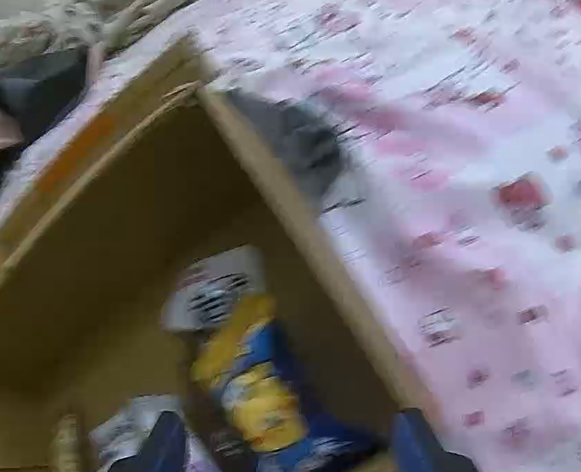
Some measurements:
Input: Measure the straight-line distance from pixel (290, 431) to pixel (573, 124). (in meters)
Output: 0.239 meters.
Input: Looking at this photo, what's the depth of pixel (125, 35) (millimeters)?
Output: 827 millimeters.
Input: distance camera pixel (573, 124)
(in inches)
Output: 8.5 inches.
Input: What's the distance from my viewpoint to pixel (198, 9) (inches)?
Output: 27.1 inches.
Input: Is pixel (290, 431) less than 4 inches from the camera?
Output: No.
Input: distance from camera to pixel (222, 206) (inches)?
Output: 10.4 inches.
